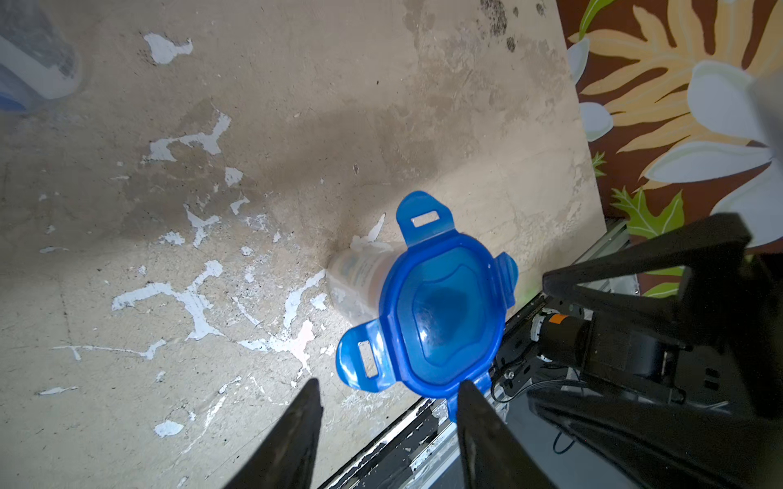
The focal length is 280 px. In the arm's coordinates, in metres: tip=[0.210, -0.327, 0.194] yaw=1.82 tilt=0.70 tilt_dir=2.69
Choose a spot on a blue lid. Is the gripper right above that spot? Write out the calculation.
Blue lid: at (433, 337)
Spot straight below the gripper: (349, 358)
Gap right in the image ≈ 0.045 m
Gap up in the image ≈ 0.004 m
Image right, in the arm's axes = (cos(yaw), sin(yaw)) = (cos(1.82), sin(1.82)) = (-0.247, 0.969)
Image up, in the arm's axes = (-sin(yaw), cos(yaw)) = (-0.969, -0.247)
Move = gap right × image right + gap up × image up = 0.045 × (-0.247, 0.969) + 0.004 × (-0.969, -0.247) = (-0.015, 0.043) m
Goal = tip + move = (0.210, -0.327) + (-0.015, 0.043) = (0.195, -0.284) m
Distance to move = √((-0.015)² + 0.043²) = 0.046 m
Lined up (within 0.02 m)? 0.046 ≥ 0.02, so no
